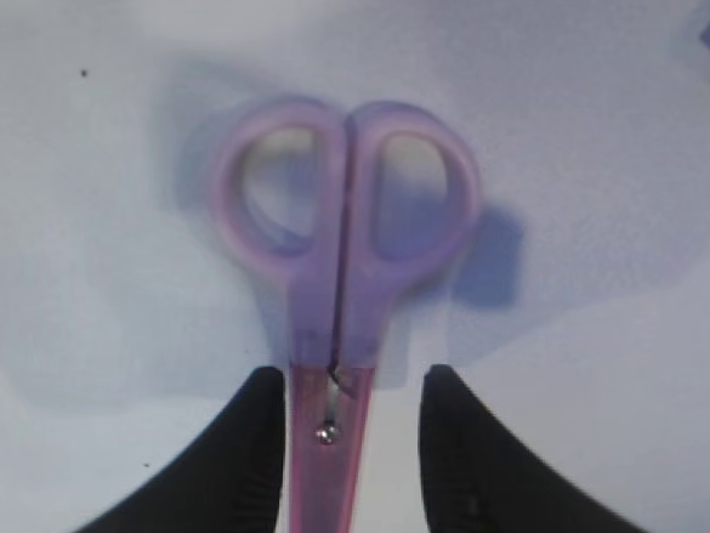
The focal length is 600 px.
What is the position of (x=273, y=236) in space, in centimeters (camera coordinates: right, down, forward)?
(-1.7, -0.6, 12.2)

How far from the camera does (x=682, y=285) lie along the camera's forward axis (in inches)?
5.25

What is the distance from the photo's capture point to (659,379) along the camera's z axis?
0.143m

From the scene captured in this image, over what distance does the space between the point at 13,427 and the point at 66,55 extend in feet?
0.274

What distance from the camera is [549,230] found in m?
0.126

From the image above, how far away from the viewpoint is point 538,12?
0.109 m

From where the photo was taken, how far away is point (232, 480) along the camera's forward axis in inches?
3.12

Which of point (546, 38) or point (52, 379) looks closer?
point (546, 38)

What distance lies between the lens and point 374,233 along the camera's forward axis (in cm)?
12.3

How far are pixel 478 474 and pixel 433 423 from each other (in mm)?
24

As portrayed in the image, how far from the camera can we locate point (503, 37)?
4.34 inches

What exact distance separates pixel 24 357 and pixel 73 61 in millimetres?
64

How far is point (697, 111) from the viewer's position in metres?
0.119

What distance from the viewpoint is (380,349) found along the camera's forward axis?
5.26 inches

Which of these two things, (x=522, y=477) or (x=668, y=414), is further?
(x=668, y=414)

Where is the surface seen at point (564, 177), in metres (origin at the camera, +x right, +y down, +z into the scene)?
(0.042, -0.018, 0.122)

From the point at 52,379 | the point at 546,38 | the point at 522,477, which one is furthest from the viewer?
the point at 52,379

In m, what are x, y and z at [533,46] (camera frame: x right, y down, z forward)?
(0.033, -0.041, 0.111)

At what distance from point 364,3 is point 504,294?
66 millimetres

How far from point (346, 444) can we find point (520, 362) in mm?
44

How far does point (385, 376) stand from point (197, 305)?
45 millimetres

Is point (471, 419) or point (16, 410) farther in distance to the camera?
point (16, 410)

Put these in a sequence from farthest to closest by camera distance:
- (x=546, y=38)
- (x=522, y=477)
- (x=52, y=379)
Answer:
(x=52, y=379), (x=546, y=38), (x=522, y=477)
